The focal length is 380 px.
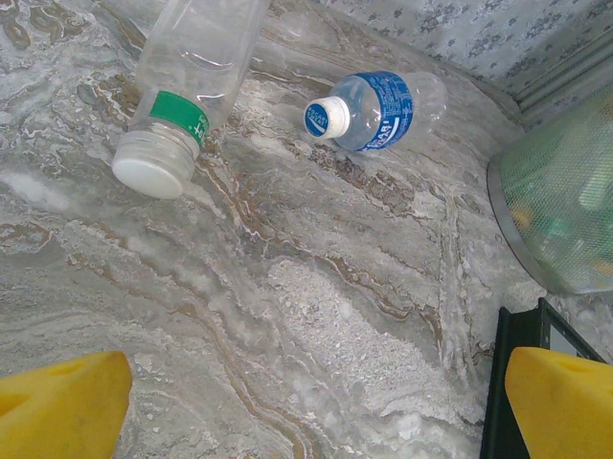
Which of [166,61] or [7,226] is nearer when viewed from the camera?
[7,226]

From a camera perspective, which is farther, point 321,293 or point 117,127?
point 321,293

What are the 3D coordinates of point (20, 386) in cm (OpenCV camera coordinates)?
(-5.7, 3.1, 7.2)

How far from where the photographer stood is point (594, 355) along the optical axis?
0.362 meters

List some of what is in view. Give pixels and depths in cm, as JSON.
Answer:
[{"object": "small blue-labelled bottle", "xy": [374, 109], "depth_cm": 28.9}]

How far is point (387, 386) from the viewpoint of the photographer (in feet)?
0.870

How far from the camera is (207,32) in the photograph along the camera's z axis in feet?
0.725

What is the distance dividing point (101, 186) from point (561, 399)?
0.222 m

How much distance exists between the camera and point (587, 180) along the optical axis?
371 millimetres

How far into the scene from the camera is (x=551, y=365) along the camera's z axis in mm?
77

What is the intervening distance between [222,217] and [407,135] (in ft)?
0.619

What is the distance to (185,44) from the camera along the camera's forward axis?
0.213 meters

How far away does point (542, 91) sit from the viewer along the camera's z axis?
2.213 ft

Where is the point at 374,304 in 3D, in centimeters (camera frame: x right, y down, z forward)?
(4.8, 5.7, 28.8)

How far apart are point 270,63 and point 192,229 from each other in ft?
0.593

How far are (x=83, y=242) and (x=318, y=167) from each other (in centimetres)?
18.1

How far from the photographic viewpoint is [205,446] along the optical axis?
0.188 metres

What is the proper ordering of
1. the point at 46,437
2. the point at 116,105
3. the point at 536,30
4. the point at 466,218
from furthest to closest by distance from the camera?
the point at 536,30 > the point at 466,218 > the point at 116,105 > the point at 46,437
